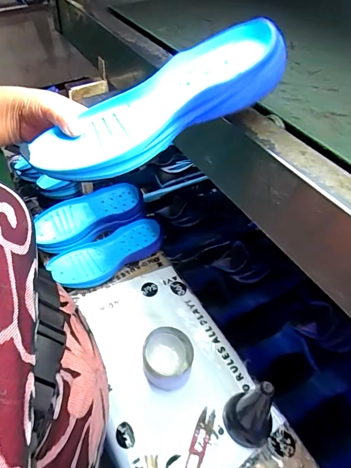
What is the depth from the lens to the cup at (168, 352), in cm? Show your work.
Edges: (142, 352), (193, 352)
Actual size across the line of sight ~ 8.6 cm
Size in pixels = 193 - 142 = 51 px
Focal length ~ 350 px
Distance = focal length * actual size / size in pixels = 350 * 8.6 / 51 = 59.0 cm
